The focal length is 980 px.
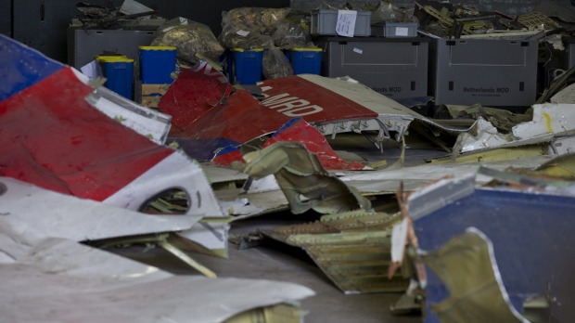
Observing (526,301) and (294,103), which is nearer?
(526,301)

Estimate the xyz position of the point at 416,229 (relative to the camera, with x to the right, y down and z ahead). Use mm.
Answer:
(435, 229, 3297)

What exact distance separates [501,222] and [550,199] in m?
0.20

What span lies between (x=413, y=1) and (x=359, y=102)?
676cm

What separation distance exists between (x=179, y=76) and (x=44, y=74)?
384 centimetres

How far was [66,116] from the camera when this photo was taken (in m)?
4.46

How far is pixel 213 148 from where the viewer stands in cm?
716

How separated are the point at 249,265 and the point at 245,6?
28.9ft

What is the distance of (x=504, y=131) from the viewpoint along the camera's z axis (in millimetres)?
9117

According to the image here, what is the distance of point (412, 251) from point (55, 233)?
155 cm

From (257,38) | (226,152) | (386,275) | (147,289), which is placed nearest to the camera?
(147,289)

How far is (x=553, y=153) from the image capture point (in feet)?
22.3

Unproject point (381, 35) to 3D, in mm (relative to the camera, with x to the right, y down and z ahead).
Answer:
(1110, -1481, 11547)

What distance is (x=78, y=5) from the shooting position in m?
11.7

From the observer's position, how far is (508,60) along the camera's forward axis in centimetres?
1175

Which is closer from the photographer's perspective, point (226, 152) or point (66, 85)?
point (66, 85)

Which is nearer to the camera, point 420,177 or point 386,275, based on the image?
point 386,275

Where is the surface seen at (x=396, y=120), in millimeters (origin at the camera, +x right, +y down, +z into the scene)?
(856, -324, 7695)

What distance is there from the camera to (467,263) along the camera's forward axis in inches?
124

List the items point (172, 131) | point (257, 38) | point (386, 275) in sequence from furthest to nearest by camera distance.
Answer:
1. point (257, 38)
2. point (172, 131)
3. point (386, 275)

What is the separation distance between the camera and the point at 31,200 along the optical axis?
4129 millimetres

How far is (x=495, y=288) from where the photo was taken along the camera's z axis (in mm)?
3141

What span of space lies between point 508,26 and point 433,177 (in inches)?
300
